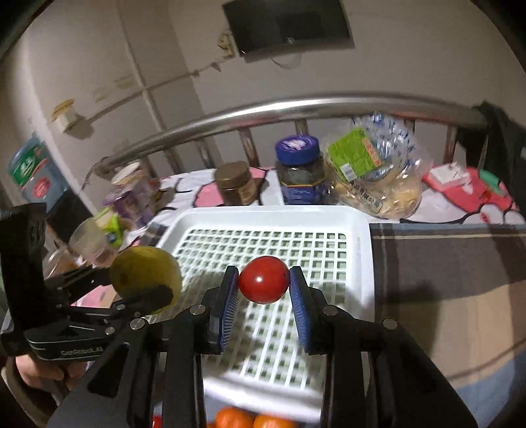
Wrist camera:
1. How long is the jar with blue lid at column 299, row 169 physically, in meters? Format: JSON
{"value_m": 0.102}
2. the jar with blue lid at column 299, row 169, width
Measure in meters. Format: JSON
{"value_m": 0.065}
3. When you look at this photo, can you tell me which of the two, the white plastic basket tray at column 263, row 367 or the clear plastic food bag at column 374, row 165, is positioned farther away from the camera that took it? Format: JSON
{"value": "clear plastic food bag"}
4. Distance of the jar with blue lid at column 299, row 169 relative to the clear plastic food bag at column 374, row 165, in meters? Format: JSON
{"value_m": 0.108}
